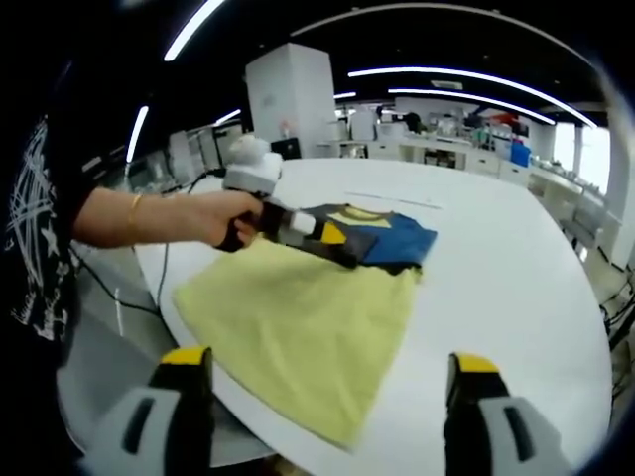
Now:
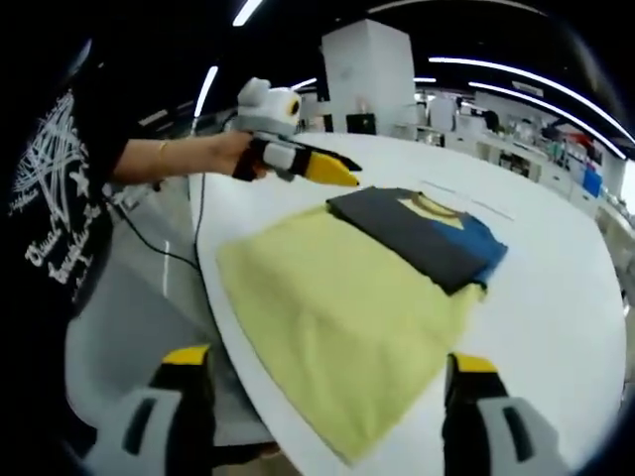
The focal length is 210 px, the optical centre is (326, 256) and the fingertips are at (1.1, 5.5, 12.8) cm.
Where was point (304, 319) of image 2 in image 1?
[266, 332]
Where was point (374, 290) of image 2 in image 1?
[320, 295]
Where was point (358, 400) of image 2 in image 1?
[332, 390]
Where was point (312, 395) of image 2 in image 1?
[289, 396]
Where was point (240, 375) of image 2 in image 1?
[219, 396]
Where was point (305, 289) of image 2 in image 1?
[260, 307]
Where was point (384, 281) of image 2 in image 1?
[327, 285]
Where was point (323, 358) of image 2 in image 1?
[291, 361]
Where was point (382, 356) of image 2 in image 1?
[342, 346]
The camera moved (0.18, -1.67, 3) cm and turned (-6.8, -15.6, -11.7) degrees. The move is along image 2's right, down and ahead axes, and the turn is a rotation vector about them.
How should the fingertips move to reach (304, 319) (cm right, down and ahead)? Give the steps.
Same point in image 1: (266, 332)
Lens distortion: too large to triangulate
Depth by eye: about 22.8 cm
Right of the camera: about -2.5 cm
Down from the camera: about 7.2 cm
From the fingertips = (right, down, depth) - fingertips = (-2.5, 7.2, 22.8) - (1.1, 5.5, 12.8) = (-3.6, 1.7, 10.0) cm
If I closed now, would that point be between the fingertips? no
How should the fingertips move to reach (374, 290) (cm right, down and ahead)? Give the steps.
Same point in image 1: (320, 295)
Lens distortion: small
Without the rotation = (320, 295) rotated by (6.8, 15.6, 11.7) degrees = (372, 274)
Disparity in y = 274 - 290 = -16 px
Pixels from centre = 274 - 256 = 18 px
Depth = (focal length * move down - pixels from centre * move ahead) / disparity = (210 * (-1.67) - 18 * 3) / (-16) = (-350.7 - 54) / (-16) = -404.7 / (-16) = 25.3 cm
Right of the camera: about 5.9 cm
Down from the camera: about 4.2 cm
From the fingertips = (right, down, depth) - fingertips = (5.9, 4.2, 25.3) - (1.1, 5.5, 12.8) = (4.8, -1.3, 12.5) cm
If I closed now, would that point be between the fingertips? no
